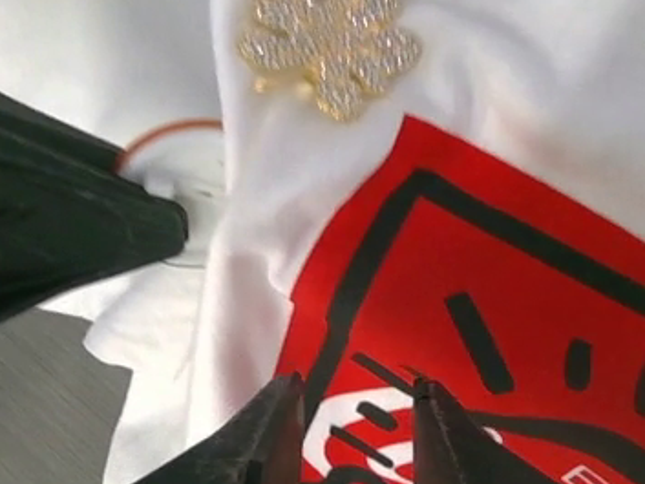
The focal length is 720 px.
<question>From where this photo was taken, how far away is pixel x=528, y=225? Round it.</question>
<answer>17cm.</answer>
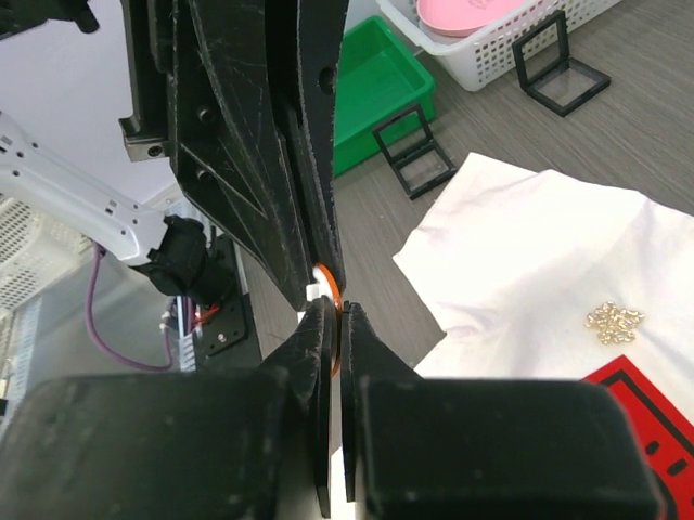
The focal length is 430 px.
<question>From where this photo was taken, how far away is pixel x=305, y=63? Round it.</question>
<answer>14cm.</answer>
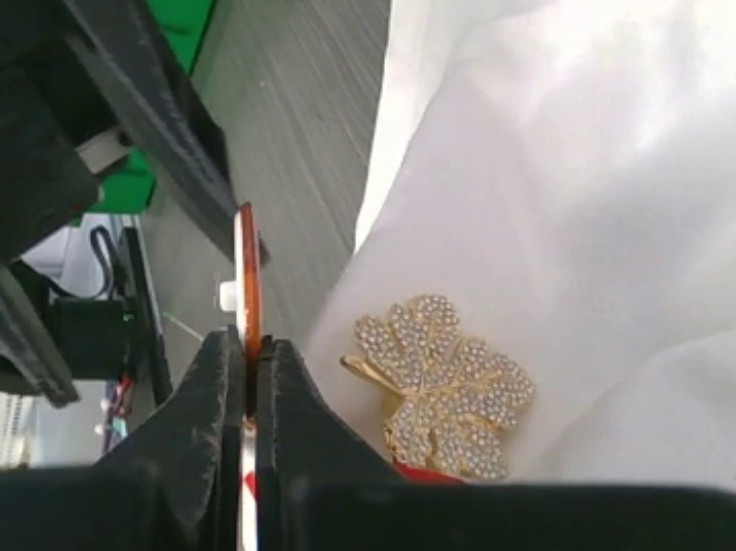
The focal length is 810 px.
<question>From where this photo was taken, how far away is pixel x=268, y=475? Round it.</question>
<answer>8cm.</answer>
